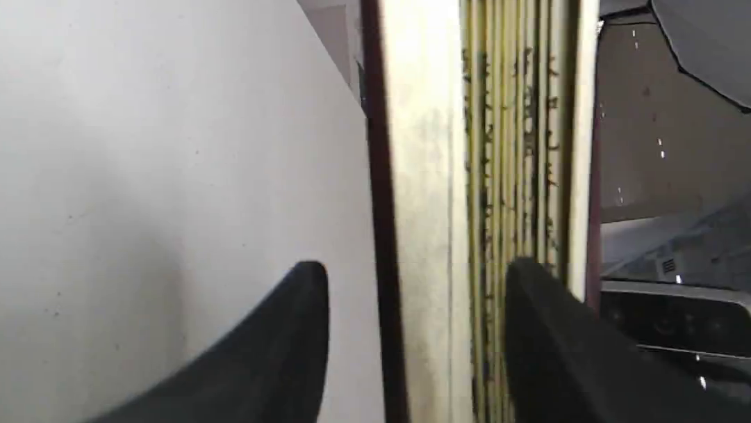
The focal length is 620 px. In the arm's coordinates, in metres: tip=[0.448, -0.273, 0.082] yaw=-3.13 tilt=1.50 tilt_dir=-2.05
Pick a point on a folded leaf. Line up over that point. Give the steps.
Folded leaf: pixel (424, 149)
Going straight down, the gripper lands at: (418, 305)
Offset right in the picture ≈ -0.029 m
Offset up in the picture ≈ 0.014 m
Picture right, in the arm's axes = (cos(yaw), sin(yaw)) = (cos(-3.13), sin(-3.13)) = (-1.000, -0.012)
Picture up, in the arm's axes = (-sin(yaw), cos(yaw)) = (0.012, -1.000)
Move = offset right * picture right + offset up * picture up = -0.029 * (-1.000, -0.012) + 0.014 * (0.012, -1.000) = (0.029, -0.014) m
Goal = tip + move = (0.448, -0.273) + (0.029, -0.014) = (0.477, -0.287) m
Length of the move = sqrt(0.029^2 + (-0.014)^2) = 0.032 m
Lined up before the move (within 0.02 m)? 0.032 >= 0.02, so no
